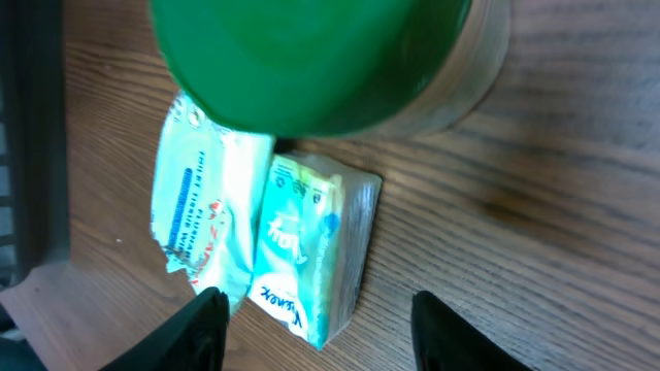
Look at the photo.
With the gripper opened to 9.3 cm, will the green packet located at (x=320, y=194) fit between the fingers? yes
Let me know the length of the green packet located at (x=320, y=194). 7.7 cm
What depth does the camera see the green packet located at (x=320, y=194) at? 12.6 cm
